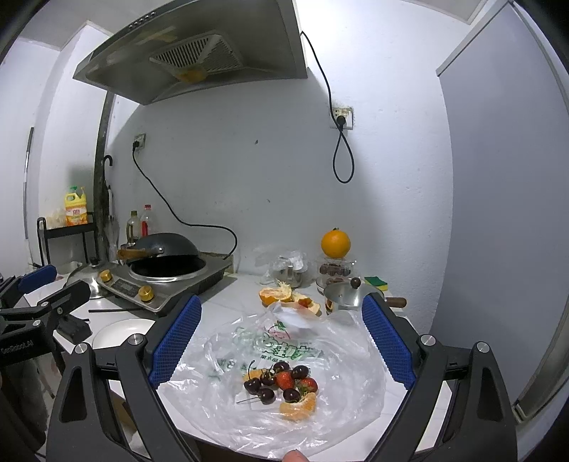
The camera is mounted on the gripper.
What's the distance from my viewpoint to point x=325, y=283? ~700 mm
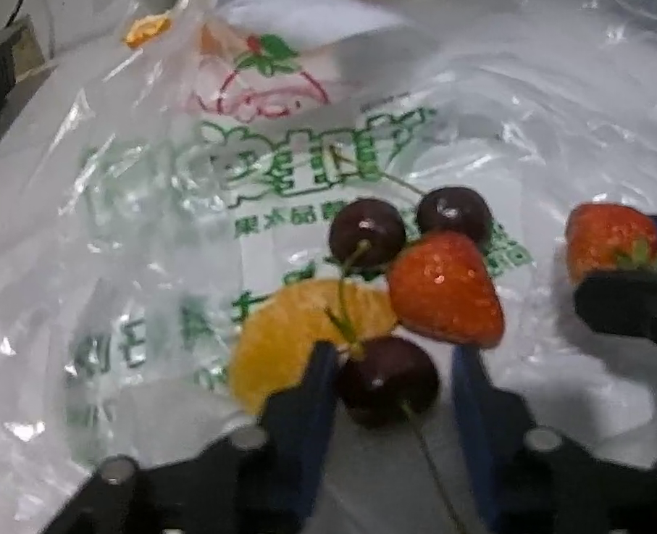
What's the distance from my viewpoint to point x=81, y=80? ~374 mm
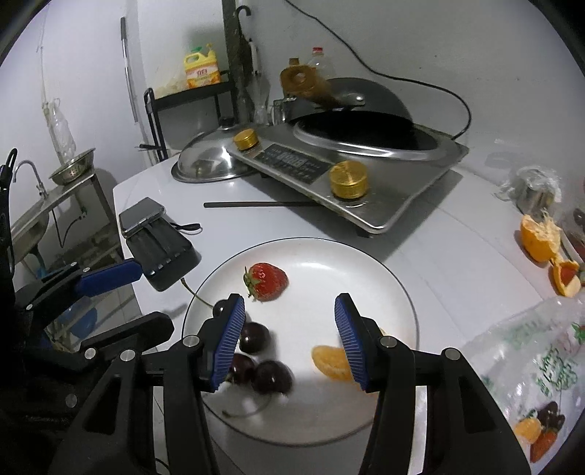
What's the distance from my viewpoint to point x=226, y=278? ~203 mm
